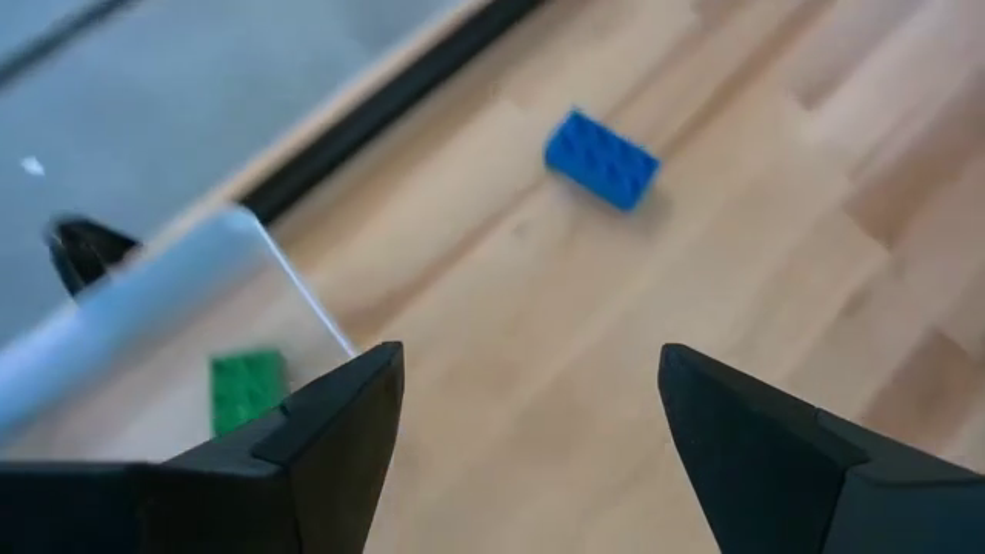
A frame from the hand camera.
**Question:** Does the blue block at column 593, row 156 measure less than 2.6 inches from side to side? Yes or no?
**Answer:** yes

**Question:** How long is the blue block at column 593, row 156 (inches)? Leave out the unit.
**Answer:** 2.5

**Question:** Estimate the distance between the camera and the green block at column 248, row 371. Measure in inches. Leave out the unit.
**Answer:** 10.5

